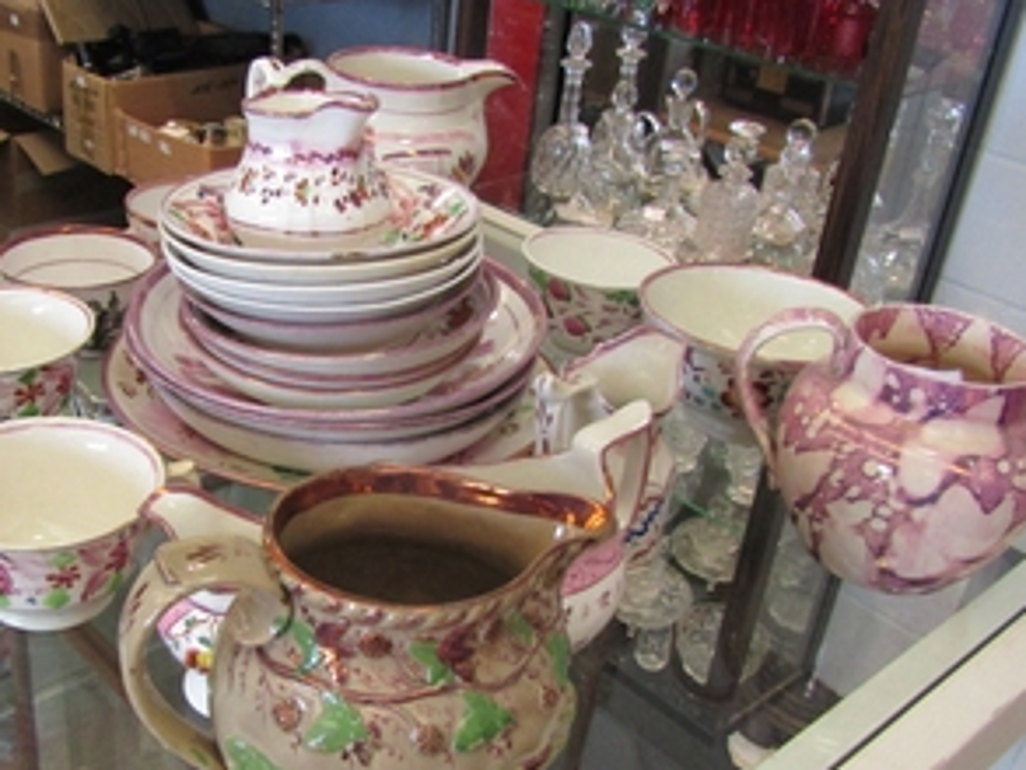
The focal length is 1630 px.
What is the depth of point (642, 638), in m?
0.773
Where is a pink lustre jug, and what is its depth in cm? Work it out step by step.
Pixel: (372, 663)
Endpoints: (155, 733), (611, 533)
Size in pixels = √((611 − 155)² + (733 − 533)²) = 498 px
Real size ≈ 17.3 cm
Distance = focal length × real size ÷ size in pixels = 1630 × 17.3 ÷ 498 = 56.6 cm
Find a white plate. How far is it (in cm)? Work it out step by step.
Pixel: (260, 470)
Endpoints: (117, 414), (527, 453)
Size in pixels = √((527 − 117)² + (453 − 414)²) = 412 px
Real size ≈ 18.8 cm
Distance = focal length × real size ÷ size in pixels = 1630 × 18.8 ÷ 412 = 74.4 cm
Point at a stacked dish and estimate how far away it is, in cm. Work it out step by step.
Pixel: (327, 337)
Endpoints: (120, 344), (544, 327)
Size in pixels = √((544 − 120)² + (344 − 327)²) = 424 px
Real size ≈ 18.6 cm
Distance = focal length × real size ÷ size in pixels = 1630 × 18.6 ÷ 424 = 71.5 cm
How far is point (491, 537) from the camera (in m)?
0.593
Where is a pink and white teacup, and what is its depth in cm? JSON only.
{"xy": [40, 516], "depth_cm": 73.2}
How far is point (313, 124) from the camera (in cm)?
71.1
